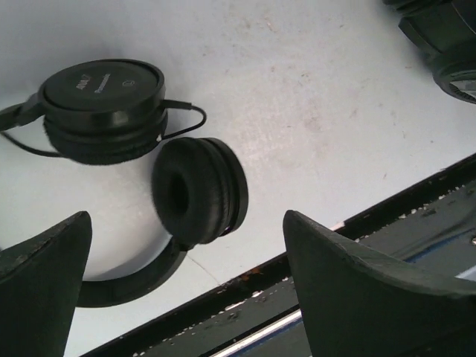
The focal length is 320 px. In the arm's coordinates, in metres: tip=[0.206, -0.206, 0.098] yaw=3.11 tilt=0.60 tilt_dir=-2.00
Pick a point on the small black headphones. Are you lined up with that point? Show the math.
Small black headphones: pixel (102, 104)
Spot straight below the gripper: (166, 179)
Gap right in the picture ≈ -0.035 m
Gap up in the picture ≈ 0.049 m
Picture right, in the arm's axes = (cos(yaw), sin(yaw)) = (cos(3.11), sin(3.11)) = (-1.000, 0.032)
Picture up, in the arm's axes = (-sin(yaw), cos(yaw)) = (-0.032, -1.000)
Move = gap right * picture right + gap up * picture up = -0.035 * (-1.000, 0.032) + 0.049 * (-0.032, -1.000) = (0.033, -0.050) m
Goal = tip + move = (0.206, -0.206) + (0.033, -0.050) = (0.239, -0.256) m
Distance to move = sqrt(0.033^2 + (-0.050)^2) = 0.060 m
Lined up (within 0.02 m)? 0.060 >= 0.02, so no
